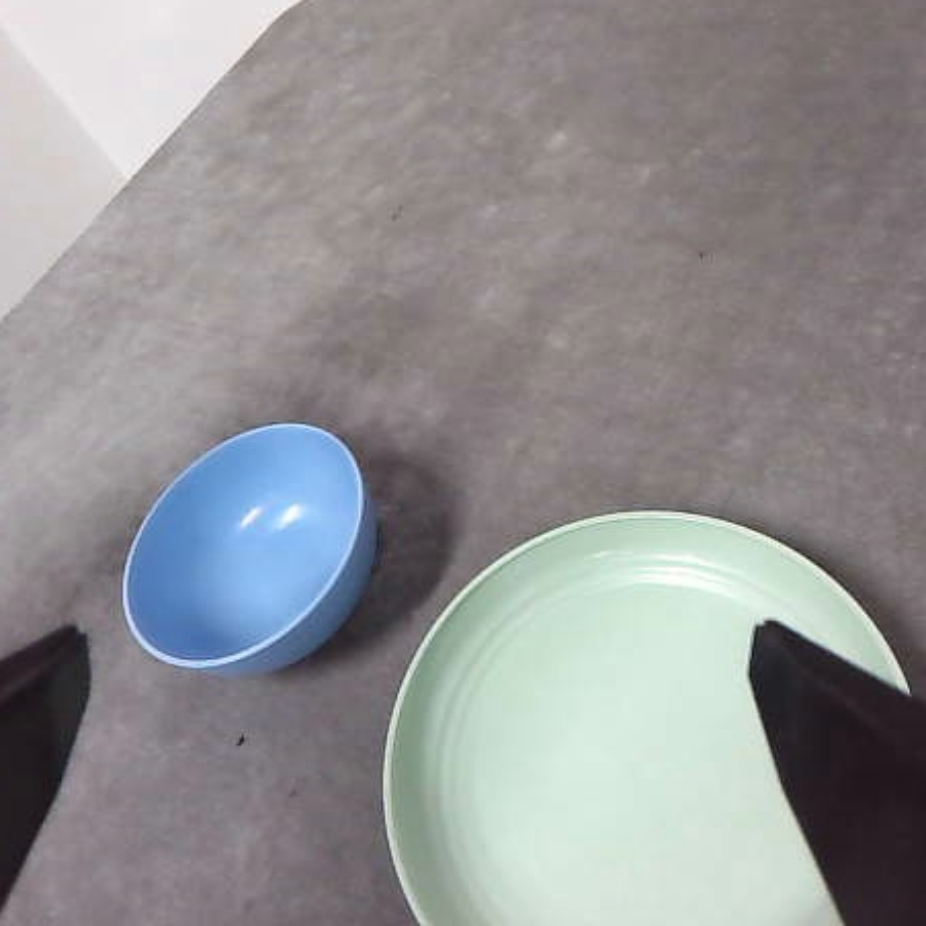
Measured in 3D, the distance from the blue bowl seen at x=255, y=548 to the green plate seen at x=578, y=763 is 21.9 centimeters.
The blue bowl is approximately 13.1 centimeters in width.
The range from the camera to the green plate is 36.9 centimeters.
